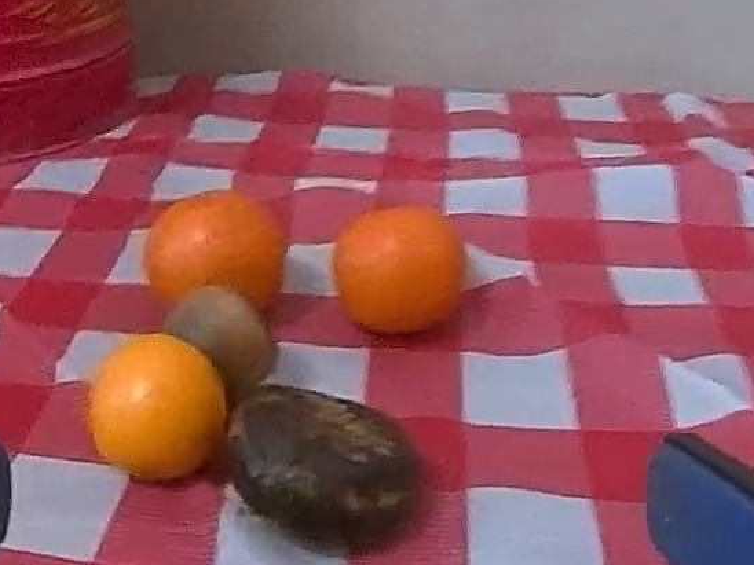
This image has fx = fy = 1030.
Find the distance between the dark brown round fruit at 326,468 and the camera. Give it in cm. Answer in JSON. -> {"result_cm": 20.4}
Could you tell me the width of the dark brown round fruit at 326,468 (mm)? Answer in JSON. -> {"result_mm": 42}
